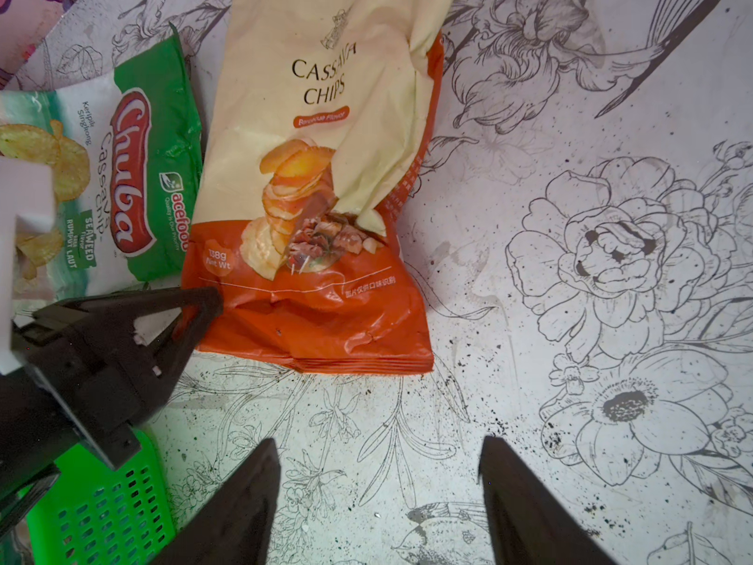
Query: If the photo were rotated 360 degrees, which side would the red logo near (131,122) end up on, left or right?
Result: left
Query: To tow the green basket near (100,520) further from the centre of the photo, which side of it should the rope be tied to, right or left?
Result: left
